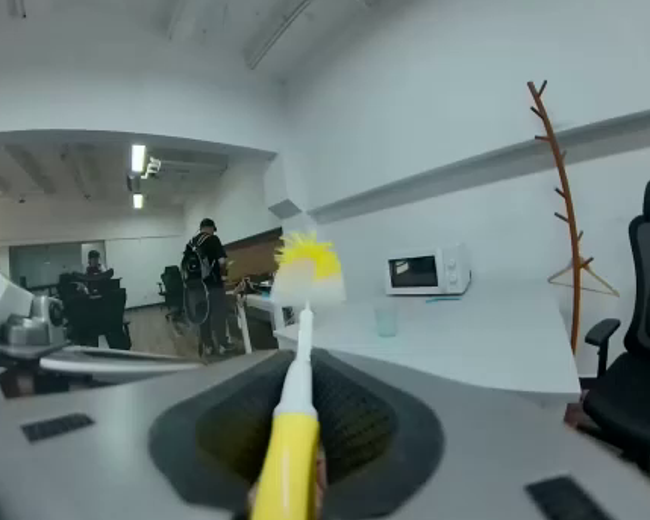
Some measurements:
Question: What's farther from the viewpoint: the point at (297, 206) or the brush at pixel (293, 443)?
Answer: point at (297, 206)

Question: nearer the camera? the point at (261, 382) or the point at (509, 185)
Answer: point at (261, 382)

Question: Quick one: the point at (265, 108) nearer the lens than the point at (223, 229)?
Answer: yep

